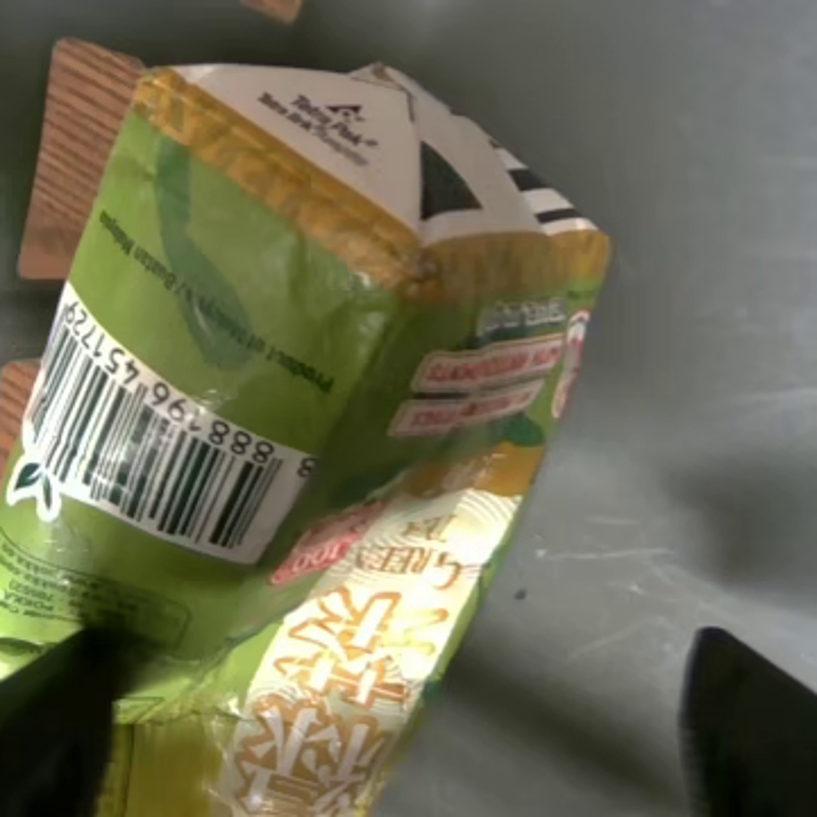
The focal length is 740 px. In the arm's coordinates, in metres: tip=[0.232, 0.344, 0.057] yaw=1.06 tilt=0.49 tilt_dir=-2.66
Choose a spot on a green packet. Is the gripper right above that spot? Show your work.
Green packet: pixel (309, 364)
Going straight down, the gripper lands at: (419, 621)
Gap right in the image ≈ 0.002 m
Gap up in the image ≈ 0.043 m
Image right, in the arm's axes = (cos(yaw), sin(yaw)) = (cos(1.06), sin(1.06)) = (0.489, 0.872)
Image up, in the arm's axes = (-sin(yaw), cos(yaw)) = (-0.872, 0.489)
Move = gap right × image right + gap up × image up = 0.002 × (0.489, 0.872) + 0.043 × (-0.872, 0.489) = (-0.037, 0.023) m
Target = tip + move = (0.232, 0.344) + (-0.037, 0.023) = (0.195, 0.367) m
Distance to move = √((-0.037)² + 0.023²) = 0.044 m
Lined up (within 0.02 m)? 0.044 ≥ 0.02, so no
